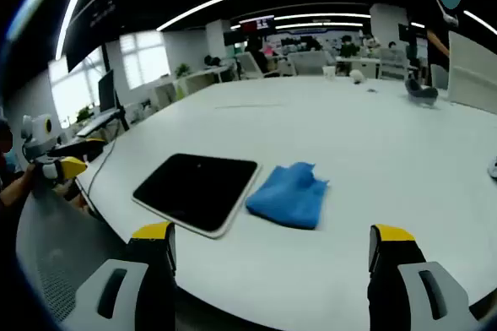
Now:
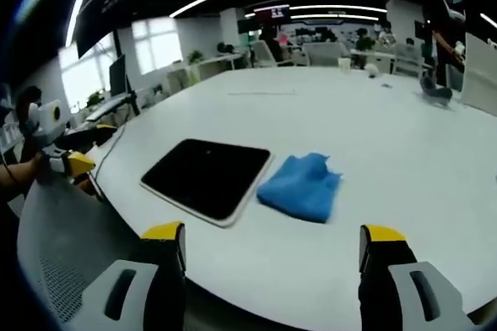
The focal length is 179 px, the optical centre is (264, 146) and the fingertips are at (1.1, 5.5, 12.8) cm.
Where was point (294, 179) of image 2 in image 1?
[282, 189]
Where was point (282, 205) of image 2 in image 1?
[271, 215]
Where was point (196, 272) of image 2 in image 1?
[188, 282]
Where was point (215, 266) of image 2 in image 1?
[207, 276]
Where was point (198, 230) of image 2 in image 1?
[189, 242]
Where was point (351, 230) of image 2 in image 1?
[344, 236]
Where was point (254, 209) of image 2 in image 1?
[244, 220]
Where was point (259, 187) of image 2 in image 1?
[248, 198]
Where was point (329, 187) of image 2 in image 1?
[316, 194]
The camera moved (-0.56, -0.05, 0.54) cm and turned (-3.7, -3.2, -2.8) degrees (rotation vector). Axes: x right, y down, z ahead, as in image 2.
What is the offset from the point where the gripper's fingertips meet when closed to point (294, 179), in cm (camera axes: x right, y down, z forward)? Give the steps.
In image 1: (282, 189)
Lens distortion: small
With the camera's turn undone = (282, 189) rotated by (3.7, 3.2, 2.8) degrees = (290, 178)
Disparity in x = 290 - 294 = -4 px, too small to triangulate
Depth: about 22.6 cm
Right of the camera: about 4.0 cm
Down from the camera: about 4.2 cm
From the fingertips = (right, down, depth) - fingertips = (4.0, 4.2, 22.6) - (1.1, 5.5, 12.8) = (2.9, -1.3, 9.8) cm
Would closing now pinch that exact spot? no
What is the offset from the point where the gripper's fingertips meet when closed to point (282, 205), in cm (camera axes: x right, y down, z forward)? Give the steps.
In image 1: (271, 215)
Lens distortion: small
With the camera's turn undone = (271, 215) rotated by (3.7, 3.2, 2.8) degrees = (278, 203)
Disparity in x = 278 - 282 = -4 px, too small to triangulate
Depth: about 21.0 cm
Right of the camera: about 2.2 cm
Down from the camera: about 7.2 cm
From the fingertips = (right, down, depth) - fingertips = (2.2, 7.2, 21.0) - (1.1, 5.5, 12.8) = (1.1, 1.7, 8.2) cm
Would closing now pinch that exact spot? no
